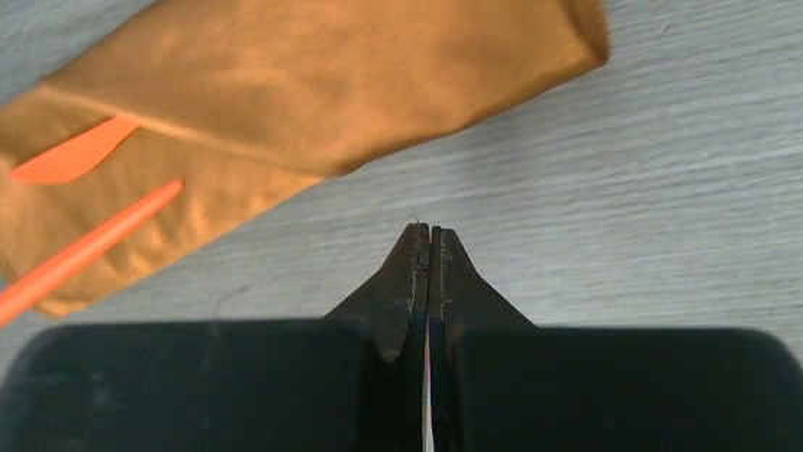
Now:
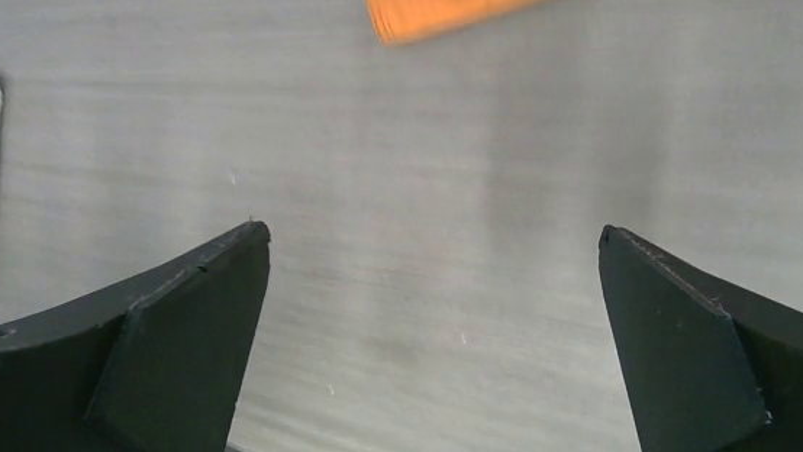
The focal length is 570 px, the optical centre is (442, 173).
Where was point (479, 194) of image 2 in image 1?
hidden
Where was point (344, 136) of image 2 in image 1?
hidden
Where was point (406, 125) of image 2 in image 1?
hidden
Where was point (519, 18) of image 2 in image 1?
[198, 248]
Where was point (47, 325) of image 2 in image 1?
on the gripper
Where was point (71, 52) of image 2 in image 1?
out of view
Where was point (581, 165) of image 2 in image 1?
hidden
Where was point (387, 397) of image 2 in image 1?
out of view
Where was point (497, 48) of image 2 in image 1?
[191, 282]
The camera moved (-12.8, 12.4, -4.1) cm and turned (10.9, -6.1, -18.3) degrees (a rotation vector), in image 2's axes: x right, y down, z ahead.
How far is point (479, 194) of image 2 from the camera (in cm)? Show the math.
Same point in image 1: hidden, so can't triangulate
Estimated depth: about 29.4 cm
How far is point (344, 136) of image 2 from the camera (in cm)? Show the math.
Same point in image 1: hidden, so can't triangulate
Estimated depth: about 32.6 cm
